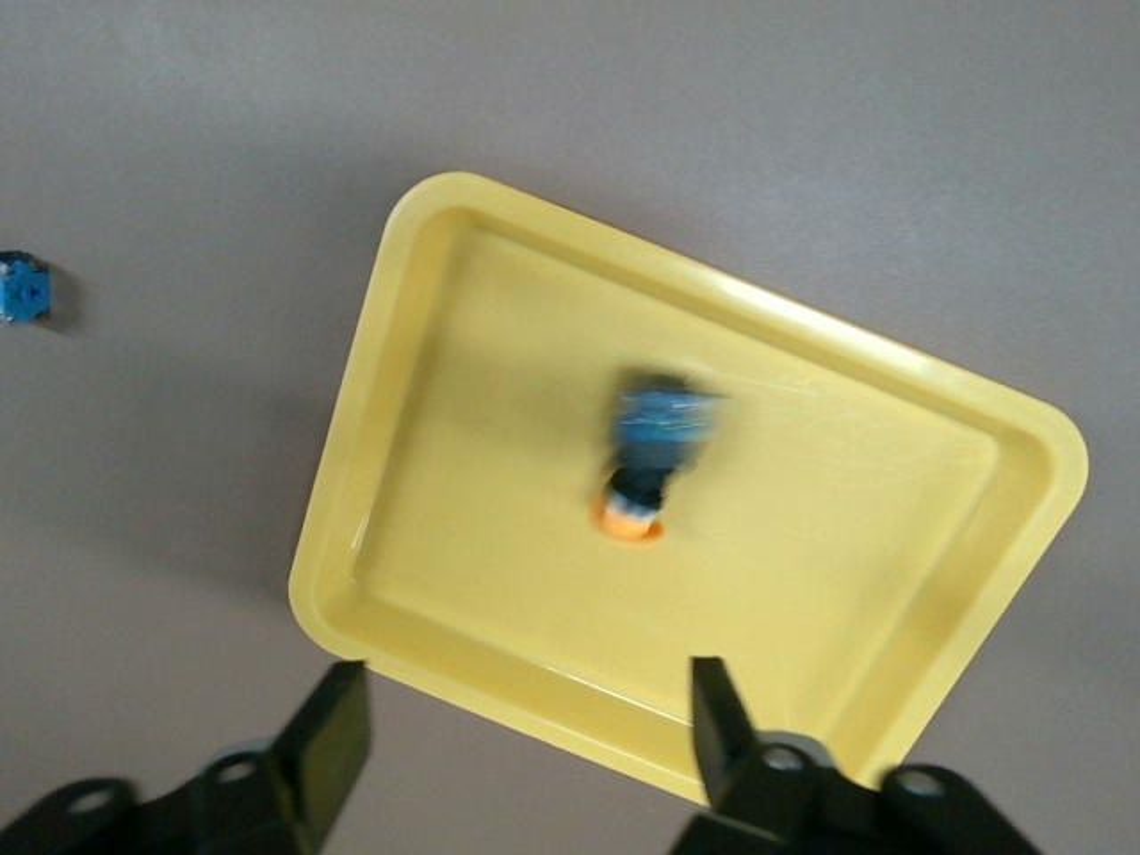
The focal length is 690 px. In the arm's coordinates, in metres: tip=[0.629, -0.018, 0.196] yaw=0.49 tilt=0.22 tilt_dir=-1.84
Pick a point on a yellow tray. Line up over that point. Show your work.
Yellow tray: at (877, 494)
Spot straight below the gripper: (605, 444)
Error right in the image ≈ 0.135 m
Error up in the image ≈ -0.023 m
Image right, in the arm's axes = (cos(yaw), sin(yaw)) = (cos(0.49), sin(0.49)) = (0.882, 0.471)
Image up, in the arm's axes = (-sin(yaw), cos(yaw)) = (-0.471, 0.882)
Move = error right · image right + error up · image up = 0.135 · (0.882, 0.471) + (-0.023) · (-0.471, 0.882) = (0.130, 0.043) m
Target = tip + move = (0.629, -0.018) + (0.130, 0.043) = (0.759, 0.025) m
Distance to move = √(0.130² + 0.043²) = 0.137 m
Lined up before the move (within 0.02 m)? 0.137 ≥ 0.02, so no
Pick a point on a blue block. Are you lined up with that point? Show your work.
Blue block: at (25, 280)
Spot straight below the gripper: (605, 444)
Error right in the image ≈ -0.299 m
Error up in the image ≈ 0.086 m
Image right, in the arm's axes = (cos(yaw), sin(yaw)) = (cos(0.49), sin(0.49)) = (0.882, 0.471)
Image up, in the arm's axes = (-sin(yaw), cos(yaw)) = (-0.471, 0.882)
Move = error right · image right + error up · image up = -0.299 · (0.882, 0.471) + 0.086 · (-0.471, 0.882) = (-0.304, -0.065) m
Target = tip + move = (0.629, -0.018) + (-0.304, -0.065) = (0.325, -0.083) m
Distance to move = √((-0.304)² + (-0.065)²) = 0.311 m
Lined up (within 0.02 m)? 0.311 ≥ 0.02, so no
